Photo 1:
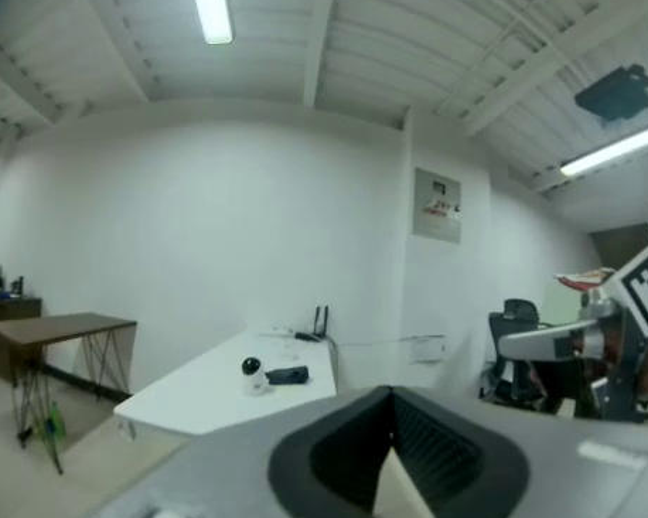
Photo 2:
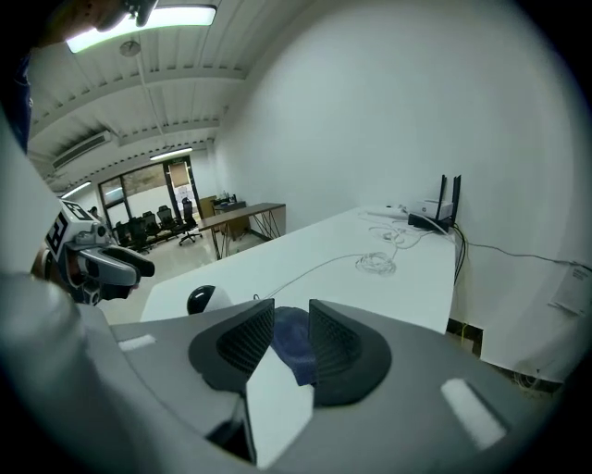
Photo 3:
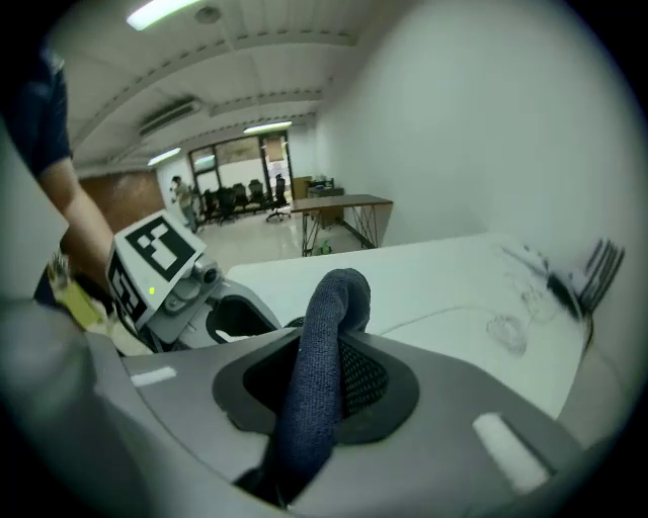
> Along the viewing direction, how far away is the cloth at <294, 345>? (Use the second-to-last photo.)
0.15 m
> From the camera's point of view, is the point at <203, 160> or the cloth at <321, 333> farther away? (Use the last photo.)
the point at <203, 160>
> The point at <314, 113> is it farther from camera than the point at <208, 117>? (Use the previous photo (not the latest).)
no
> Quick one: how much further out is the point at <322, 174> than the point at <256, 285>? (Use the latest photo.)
3.21 m
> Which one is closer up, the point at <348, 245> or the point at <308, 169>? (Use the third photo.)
the point at <348, 245>
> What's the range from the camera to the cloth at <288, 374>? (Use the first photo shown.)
0.67 m
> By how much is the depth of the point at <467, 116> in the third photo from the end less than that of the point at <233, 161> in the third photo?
2.15 m
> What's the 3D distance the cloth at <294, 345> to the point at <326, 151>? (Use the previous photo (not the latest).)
1.13 m
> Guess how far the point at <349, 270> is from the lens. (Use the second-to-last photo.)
0.33 m
